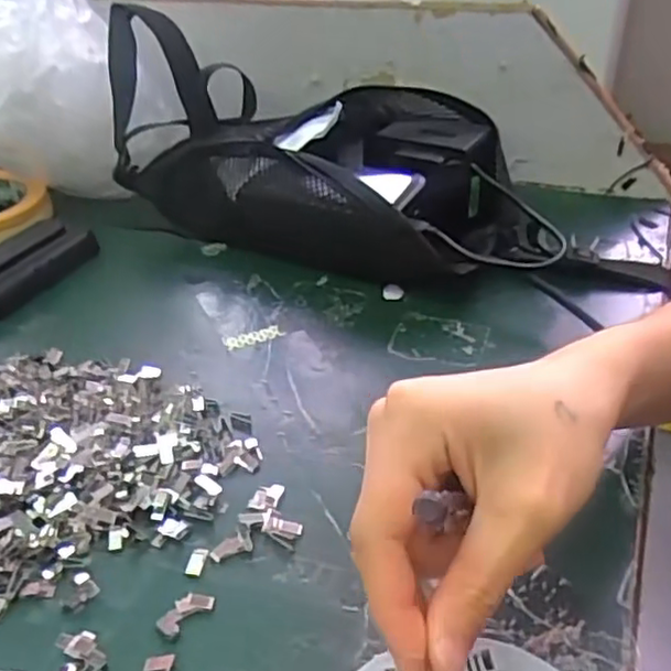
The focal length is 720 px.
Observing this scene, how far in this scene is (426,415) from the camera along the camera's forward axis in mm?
213

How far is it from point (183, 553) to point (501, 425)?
171mm

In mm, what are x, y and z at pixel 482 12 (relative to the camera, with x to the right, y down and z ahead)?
(107, -235, 528)

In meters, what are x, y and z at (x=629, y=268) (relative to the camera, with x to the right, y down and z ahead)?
(0.196, -0.045, 0.472)

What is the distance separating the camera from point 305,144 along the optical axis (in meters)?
0.498

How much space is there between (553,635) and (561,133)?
40.0cm

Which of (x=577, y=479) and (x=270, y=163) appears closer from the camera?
(x=577, y=479)

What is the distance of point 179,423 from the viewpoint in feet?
1.222

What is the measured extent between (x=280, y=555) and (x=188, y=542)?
4.3 cm

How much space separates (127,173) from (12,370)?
194 mm

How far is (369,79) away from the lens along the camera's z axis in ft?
1.916

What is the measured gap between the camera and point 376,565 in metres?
0.206

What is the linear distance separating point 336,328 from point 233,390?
83mm

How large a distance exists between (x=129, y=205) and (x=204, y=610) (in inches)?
15.64

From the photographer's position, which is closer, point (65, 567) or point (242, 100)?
point (65, 567)

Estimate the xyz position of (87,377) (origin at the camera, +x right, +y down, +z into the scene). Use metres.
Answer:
(-0.141, 0.024, 0.414)

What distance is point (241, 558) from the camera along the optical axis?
31.4 cm

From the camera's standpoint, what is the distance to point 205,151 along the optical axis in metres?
0.535

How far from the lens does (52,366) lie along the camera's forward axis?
16.98 inches

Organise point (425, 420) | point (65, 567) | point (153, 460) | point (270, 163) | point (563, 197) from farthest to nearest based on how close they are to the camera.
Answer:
point (563, 197), point (270, 163), point (153, 460), point (65, 567), point (425, 420)

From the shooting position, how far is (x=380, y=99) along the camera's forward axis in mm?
523

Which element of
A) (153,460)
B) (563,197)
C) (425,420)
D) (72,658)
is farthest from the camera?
(563,197)
